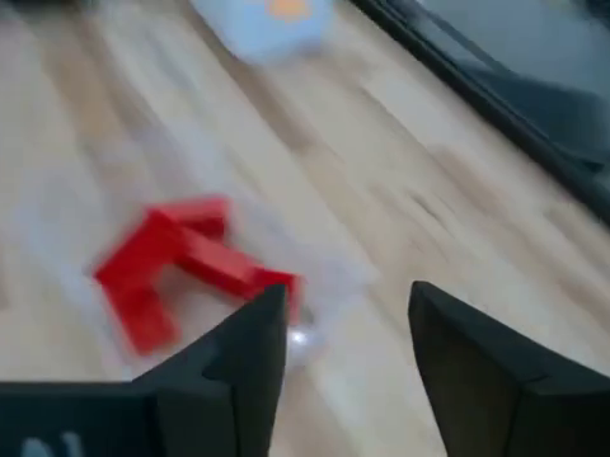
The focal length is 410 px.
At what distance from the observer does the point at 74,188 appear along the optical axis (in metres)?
0.367

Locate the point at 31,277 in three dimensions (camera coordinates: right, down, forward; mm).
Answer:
(-212, 38, 318)

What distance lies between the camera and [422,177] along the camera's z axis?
0.416 meters

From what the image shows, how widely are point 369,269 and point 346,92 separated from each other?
23.1 cm

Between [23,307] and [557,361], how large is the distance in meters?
0.348

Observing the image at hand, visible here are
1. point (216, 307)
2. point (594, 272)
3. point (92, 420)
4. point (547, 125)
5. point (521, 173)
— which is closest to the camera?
point (92, 420)

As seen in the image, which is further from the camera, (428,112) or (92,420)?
(428,112)

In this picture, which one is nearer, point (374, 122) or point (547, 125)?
point (374, 122)

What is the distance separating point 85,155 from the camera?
15.30 inches

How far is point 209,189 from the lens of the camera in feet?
1.251

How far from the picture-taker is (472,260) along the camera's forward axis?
1.204 ft

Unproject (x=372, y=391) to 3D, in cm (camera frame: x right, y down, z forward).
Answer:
(5.0, 11.9, 29.7)

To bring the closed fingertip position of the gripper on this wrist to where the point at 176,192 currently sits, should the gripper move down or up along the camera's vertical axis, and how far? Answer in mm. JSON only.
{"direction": "up", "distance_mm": 52}

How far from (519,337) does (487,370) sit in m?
0.011

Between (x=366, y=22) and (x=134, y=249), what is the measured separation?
453 mm

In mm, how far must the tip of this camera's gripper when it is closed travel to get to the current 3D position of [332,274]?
238

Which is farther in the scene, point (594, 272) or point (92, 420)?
point (594, 272)

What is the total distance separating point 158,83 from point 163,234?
0.762 ft

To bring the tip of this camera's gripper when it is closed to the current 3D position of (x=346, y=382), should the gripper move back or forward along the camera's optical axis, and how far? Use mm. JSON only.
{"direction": "forward", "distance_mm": 189}

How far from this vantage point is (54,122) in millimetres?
407

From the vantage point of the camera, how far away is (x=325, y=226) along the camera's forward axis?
1.220 ft

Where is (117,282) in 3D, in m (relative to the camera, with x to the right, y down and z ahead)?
(-0.131, 0.038, 0.288)

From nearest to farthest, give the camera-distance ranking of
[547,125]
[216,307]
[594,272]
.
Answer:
1. [216,307]
2. [594,272]
3. [547,125]

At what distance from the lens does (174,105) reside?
1.430 feet

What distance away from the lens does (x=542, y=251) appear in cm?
38.0

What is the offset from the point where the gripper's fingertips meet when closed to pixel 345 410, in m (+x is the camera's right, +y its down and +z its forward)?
(0.016, 0.109, 0.178)

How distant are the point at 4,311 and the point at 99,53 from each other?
31.0cm
